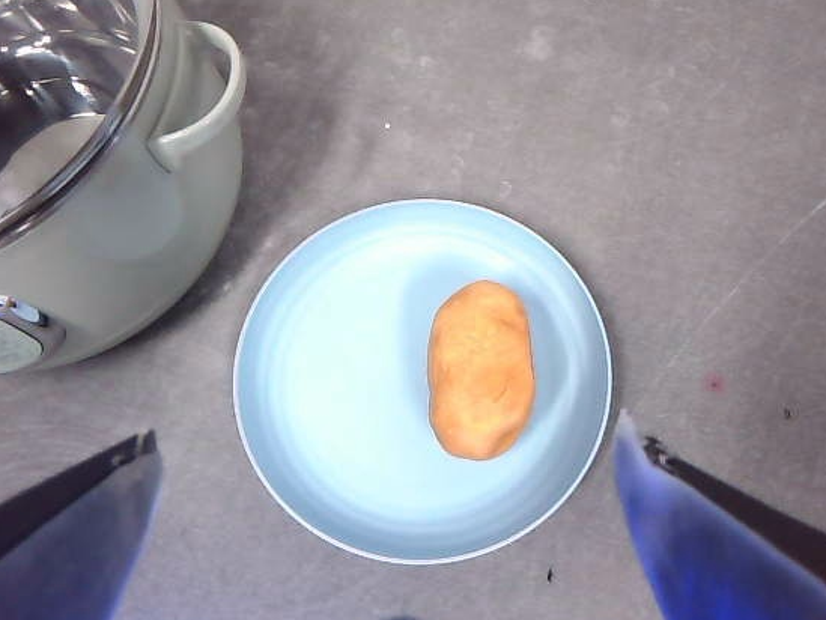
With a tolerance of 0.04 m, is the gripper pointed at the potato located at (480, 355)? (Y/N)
N
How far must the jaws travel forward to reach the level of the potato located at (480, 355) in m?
Looks like 0.179 m.
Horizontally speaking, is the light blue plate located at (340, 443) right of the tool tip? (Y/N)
N
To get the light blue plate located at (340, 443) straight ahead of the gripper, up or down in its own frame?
Go down.
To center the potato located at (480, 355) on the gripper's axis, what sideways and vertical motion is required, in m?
Move 0.043 m right and 0.062 m down.
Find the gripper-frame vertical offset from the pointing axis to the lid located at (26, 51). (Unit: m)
Target offset 0.073 m up.
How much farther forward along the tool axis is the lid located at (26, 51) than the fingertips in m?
Looks like 0.352 m.
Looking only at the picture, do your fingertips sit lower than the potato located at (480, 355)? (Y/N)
Y.
